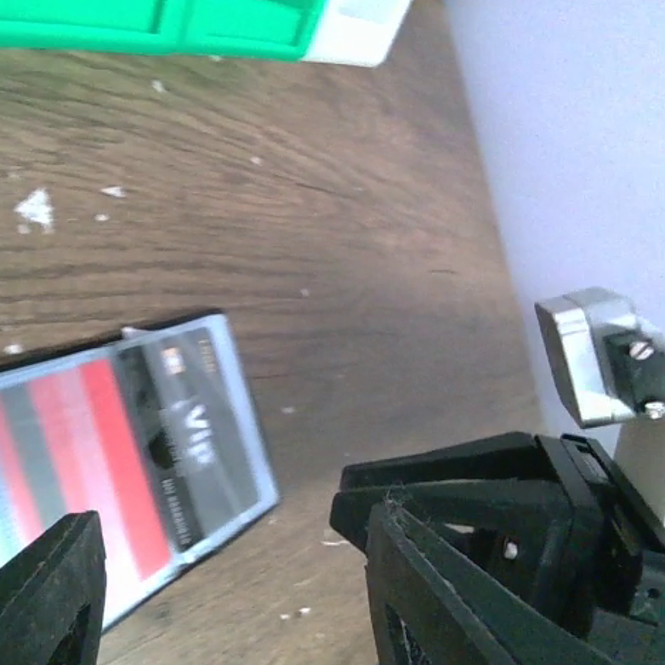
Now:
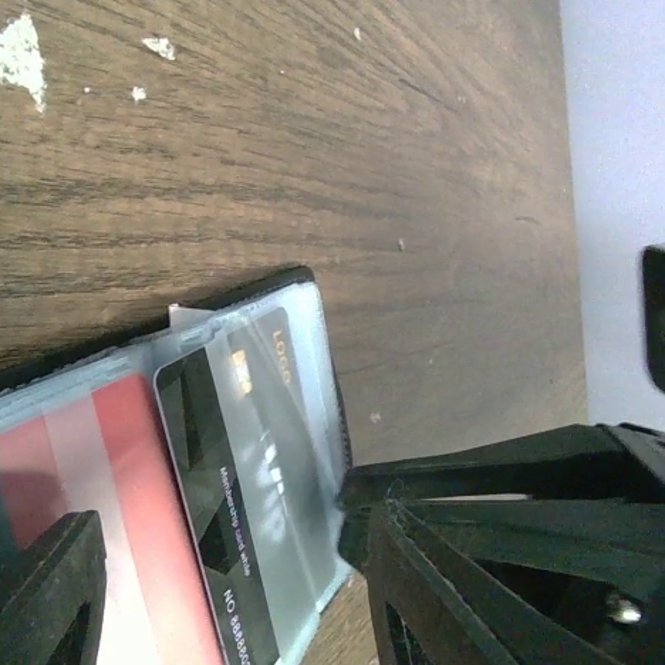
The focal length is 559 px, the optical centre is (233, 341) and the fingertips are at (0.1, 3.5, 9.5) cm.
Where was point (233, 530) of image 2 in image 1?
[168, 448]
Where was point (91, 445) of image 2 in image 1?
[80, 391]
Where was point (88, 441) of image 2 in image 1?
[79, 388]
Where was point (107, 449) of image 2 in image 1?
[89, 393]
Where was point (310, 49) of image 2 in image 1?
[217, 176]
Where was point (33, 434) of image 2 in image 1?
[50, 382]
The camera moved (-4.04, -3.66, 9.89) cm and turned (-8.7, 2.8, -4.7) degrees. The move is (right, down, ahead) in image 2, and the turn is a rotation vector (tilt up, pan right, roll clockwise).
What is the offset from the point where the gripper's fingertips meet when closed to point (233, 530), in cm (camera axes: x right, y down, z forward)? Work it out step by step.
Same point in image 1: (168, 448)
Lens distortion: small
With the camera's turn undone = (168, 448) rotated by (8.7, -2.8, 4.7) degrees = (136, 356)
Disparity in y = 356 - 530 = -174 px
Pixels from centre = 356 - 341 = 15 px
Depth = (focal length × move down - pixels from centre × move ahead) / disparity = (559 × (-3.66) - 15 × 9.89) / (-174) = (-2045.94 - 148.35) / (-174) = -2194.29 / (-174) = 12.6 cm
Right of the camera = (x - centre x) × depth / focal length = (233 - 233) × 12.6 / 559 = 0.0 cm
Down from the camera = (y - centre y) × depth / focal length = (530 - 341) × 12.6 / 559 = 4.3 cm
From the fingertips = (right, down, depth) - fingertips = (0.0, 4.3, 12.6) - (0.1, 3.5, 9.5) = (-0.1, 0.8, 3.1) cm
If I closed now, would that point be between the fingertips? no
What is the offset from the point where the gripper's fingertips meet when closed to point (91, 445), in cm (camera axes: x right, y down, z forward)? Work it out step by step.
Same point in image 1: (80, 391)
Lens distortion: small
With the camera's turn undone = (80, 391) rotated by (8.7, -2.8, 4.7) degrees = (50, 292)
Disparity in y = 292 - 445 = -153 px
Pixels from centre = 292 - 341 = -49 px
Depth = (focal length × move down - pixels from centre × move ahead) / disparity = (559 × (-3.66) - (-49) × 9.89) / (-153) = (-2045.94 - (-484.61)) / (-153) = -1561.33 / (-153) = 10.2 cm
Right of the camera = (x - centre x) × depth / focal length = (91 - 233) × 10.2 / 559 = -2.6 cm
Down from the camera = (y - centre y) × depth / focal length = (445 - 341) × 10.2 / 559 = 1.9 cm
From the fingertips = (right, down, depth) - fingertips = (-2.6, 1.9, 10.2) - (0.1, 3.5, 9.5) = (-2.7, -1.6, 0.7) cm
If I closed now, would that point be between the fingertips? maybe
